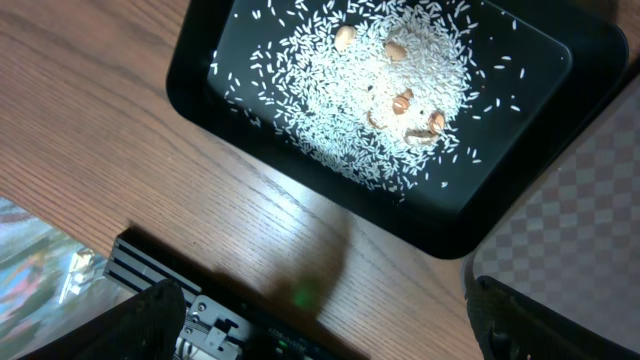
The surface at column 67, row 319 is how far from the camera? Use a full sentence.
The surface at column 67, row 319 lies at roughly 50.4in from the camera.

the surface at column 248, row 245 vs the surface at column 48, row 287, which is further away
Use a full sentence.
Depth comparison of the surface at column 248, row 245 and the surface at column 48, row 287: the farther is the surface at column 48, row 287.

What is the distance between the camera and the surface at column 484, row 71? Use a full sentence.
The image puts the surface at column 484, row 71 at a depth of 9.5in.

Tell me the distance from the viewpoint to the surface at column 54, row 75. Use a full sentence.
The surface at column 54, row 75 lies at roughly 12.0in from the camera.

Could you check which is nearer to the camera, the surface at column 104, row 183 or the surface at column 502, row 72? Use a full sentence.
Out of the surface at column 104, row 183 and the surface at column 502, row 72, closest to the camera is the surface at column 502, row 72.

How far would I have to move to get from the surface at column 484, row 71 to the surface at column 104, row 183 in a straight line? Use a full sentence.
The surface at column 104, row 183 lies at a distance from the surface at column 484, row 71 of about 14.6in.

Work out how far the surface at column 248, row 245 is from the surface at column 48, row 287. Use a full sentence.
In the real scene, the surface at column 248, row 245 and the surface at column 48, row 287 are separated by 43.5in, point to point.

